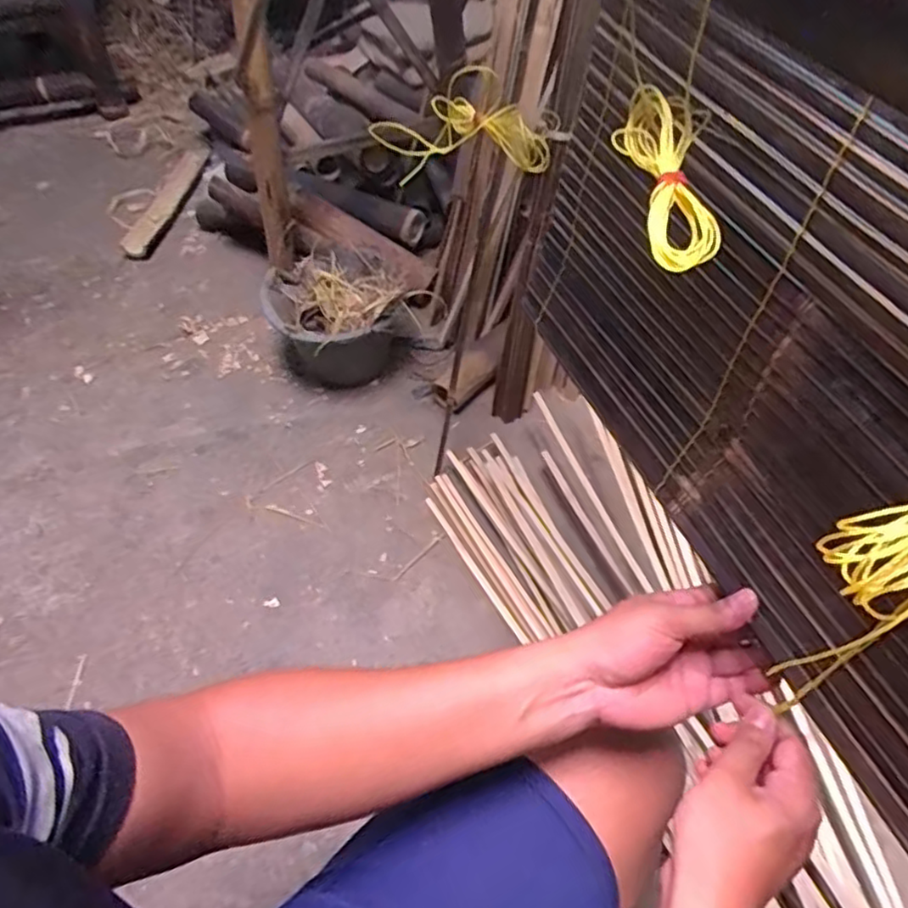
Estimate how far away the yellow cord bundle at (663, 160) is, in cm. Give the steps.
Endpoints: (636, 89), (699, 266)
Real span ≈ 8.1 cm
Span in the image = √((699 - 636)² + (266 - 89)²) = 188 px
Focal length ≈ 660 px
Depth = focal length · real span / span in the image = 660 · 8.1 / 188 = 28.4 cm
